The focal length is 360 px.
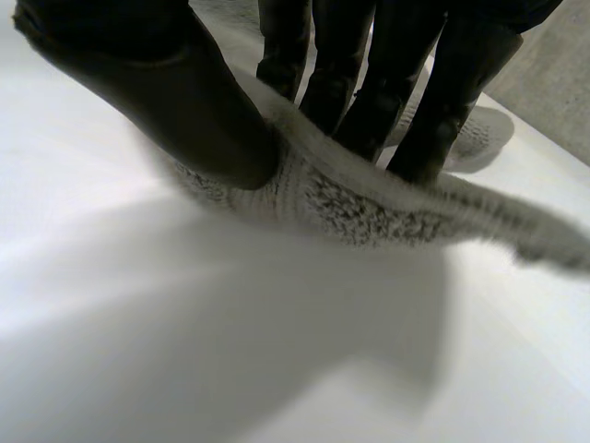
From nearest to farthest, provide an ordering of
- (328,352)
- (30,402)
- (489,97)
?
(30,402)
(328,352)
(489,97)

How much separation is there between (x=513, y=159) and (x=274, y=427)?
446 mm

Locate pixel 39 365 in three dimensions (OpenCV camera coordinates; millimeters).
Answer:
(-112, 65, 159)

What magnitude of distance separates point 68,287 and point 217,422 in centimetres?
9.9

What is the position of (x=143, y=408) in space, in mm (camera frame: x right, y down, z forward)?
(-66, 84, 160)

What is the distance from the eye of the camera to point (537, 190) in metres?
0.428

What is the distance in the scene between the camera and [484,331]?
0.774ft

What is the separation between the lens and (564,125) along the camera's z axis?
1.902ft

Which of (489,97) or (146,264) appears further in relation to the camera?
(489,97)

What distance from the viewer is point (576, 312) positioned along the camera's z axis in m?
0.270

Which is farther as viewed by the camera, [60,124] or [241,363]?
[60,124]

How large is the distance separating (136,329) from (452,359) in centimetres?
18.1

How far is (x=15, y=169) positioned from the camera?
0.704 feet

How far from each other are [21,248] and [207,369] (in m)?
0.116

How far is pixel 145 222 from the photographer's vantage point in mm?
216

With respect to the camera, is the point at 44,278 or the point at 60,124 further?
the point at 60,124

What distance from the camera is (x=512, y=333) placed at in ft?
0.787

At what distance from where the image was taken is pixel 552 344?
0.243m

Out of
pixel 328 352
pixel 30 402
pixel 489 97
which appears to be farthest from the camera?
pixel 489 97

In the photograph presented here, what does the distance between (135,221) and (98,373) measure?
86mm

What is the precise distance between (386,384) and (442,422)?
3.5 centimetres

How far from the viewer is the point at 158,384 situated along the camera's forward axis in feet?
0.548

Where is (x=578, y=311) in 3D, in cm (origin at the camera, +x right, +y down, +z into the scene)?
(21.6, 7.0, 27.1)
